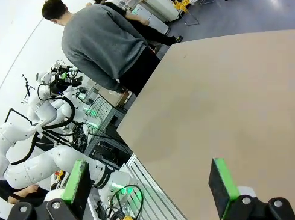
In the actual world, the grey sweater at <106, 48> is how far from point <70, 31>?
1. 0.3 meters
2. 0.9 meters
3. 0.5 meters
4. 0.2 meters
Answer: 1
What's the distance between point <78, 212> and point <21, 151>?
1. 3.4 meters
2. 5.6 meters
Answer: 1
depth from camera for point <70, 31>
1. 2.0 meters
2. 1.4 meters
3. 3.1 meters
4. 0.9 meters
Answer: 2
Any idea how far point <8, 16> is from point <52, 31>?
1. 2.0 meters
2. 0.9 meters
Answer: 2
